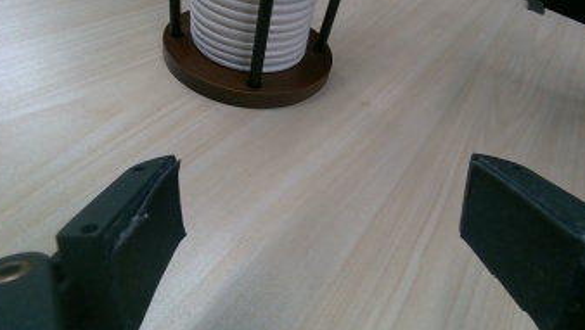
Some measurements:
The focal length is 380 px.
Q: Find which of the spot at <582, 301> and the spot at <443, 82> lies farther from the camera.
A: the spot at <443, 82>
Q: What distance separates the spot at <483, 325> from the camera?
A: 6.0 inches
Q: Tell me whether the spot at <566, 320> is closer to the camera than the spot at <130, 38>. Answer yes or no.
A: yes
